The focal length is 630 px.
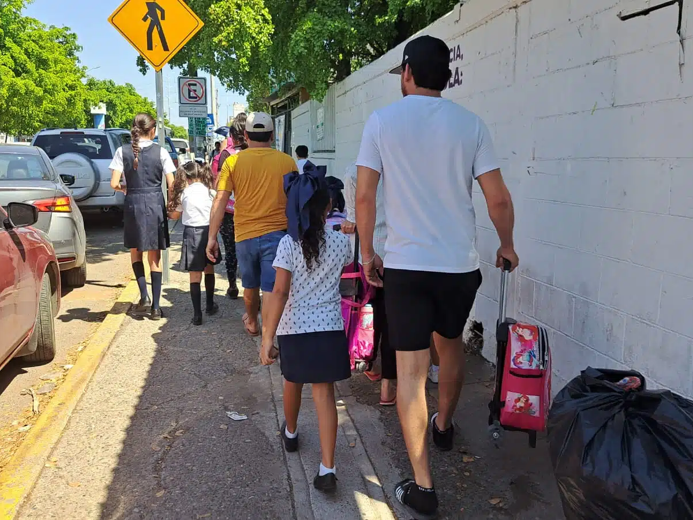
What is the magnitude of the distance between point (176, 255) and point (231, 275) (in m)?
3.18

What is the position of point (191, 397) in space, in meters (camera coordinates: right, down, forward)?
(-1.07, 0.95, 4.36)

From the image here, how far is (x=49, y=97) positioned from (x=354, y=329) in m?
33.0

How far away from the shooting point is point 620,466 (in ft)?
6.65

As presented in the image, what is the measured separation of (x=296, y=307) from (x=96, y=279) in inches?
239

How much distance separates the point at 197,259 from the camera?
6036 mm

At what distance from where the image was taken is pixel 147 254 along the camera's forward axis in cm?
624

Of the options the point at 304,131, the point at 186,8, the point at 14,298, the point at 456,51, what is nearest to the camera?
the point at 14,298

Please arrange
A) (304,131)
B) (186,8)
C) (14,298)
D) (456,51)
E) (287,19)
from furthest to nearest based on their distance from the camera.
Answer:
(304,131) > (287,19) > (186,8) > (456,51) > (14,298)

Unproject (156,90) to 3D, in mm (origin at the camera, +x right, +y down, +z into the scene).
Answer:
(-2253, -2010, 7515)

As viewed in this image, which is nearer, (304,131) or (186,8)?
(186,8)

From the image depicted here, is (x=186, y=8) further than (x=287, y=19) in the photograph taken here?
No

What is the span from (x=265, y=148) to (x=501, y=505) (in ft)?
9.70

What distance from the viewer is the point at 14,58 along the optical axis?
27.3m

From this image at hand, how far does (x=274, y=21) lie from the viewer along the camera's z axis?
9930 millimetres

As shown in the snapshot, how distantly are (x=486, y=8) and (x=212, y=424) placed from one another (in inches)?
141

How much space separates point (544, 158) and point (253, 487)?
2.58 m

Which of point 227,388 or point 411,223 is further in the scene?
point 227,388

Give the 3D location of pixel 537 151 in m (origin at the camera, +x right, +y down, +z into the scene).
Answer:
(1.23, -0.70, 3.98)

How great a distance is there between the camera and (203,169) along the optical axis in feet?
20.7

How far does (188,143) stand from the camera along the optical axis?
45.7m

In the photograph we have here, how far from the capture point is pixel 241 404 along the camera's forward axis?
4.25 m

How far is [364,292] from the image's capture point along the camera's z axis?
13.1 ft
